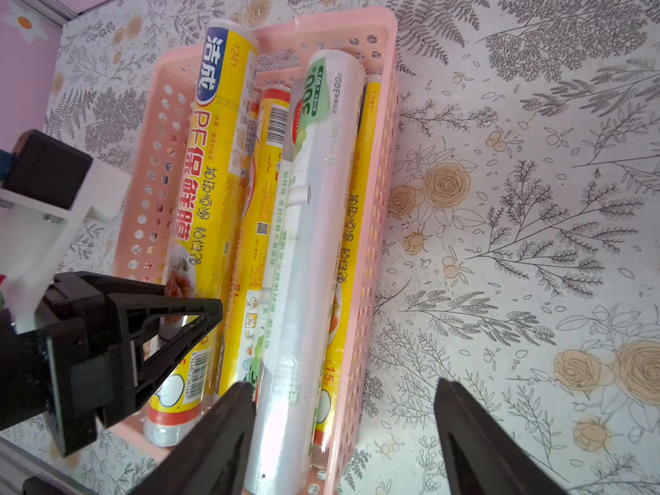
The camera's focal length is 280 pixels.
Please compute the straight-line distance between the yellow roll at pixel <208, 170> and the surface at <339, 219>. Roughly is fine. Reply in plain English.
In the real scene, the yellow roll at pixel <208, 170> and the surface at <339, 219> are separated by 11 cm, point to point.
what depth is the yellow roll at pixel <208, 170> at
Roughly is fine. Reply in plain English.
The camera is separated from the yellow roll at pixel <208, 170> by 23 cm.
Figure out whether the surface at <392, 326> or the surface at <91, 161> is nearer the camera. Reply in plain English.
Measured from the camera, the closer of the surface at <91, 161> and the surface at <392, 326> is the surface at <91, 161>.
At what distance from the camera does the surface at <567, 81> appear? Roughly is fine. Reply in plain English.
In camera coordinates, the surface at <567, 81> has a depth of 22 cm.
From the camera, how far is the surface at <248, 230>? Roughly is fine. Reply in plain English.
From the lens, the surface at <248, 230> is about 27 cm away.
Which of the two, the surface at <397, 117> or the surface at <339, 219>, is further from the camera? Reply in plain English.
In this photo, of the surface at <397, 117> and the surface at <339, 219>, the more distant one is the surface at <397, 117>.
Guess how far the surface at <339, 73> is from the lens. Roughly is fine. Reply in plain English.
In this image, the depth of the surface at <339, 73> is roughly 21 cm.
